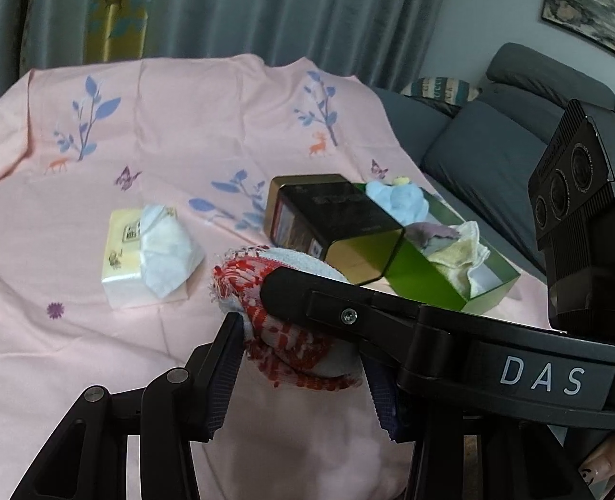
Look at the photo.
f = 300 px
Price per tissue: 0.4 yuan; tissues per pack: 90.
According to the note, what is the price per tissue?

The price per tissue is 0.4 yuan.

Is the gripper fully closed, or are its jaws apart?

The gripper's jaws are apart, with a red and white cloth bundle between them.

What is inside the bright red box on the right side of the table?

The box on the right is green, not red, and it holds several crumpled cloths.

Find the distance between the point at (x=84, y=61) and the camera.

663 mm

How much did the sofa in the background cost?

The photo can't show what the sofa cost, so there is no way to tell.

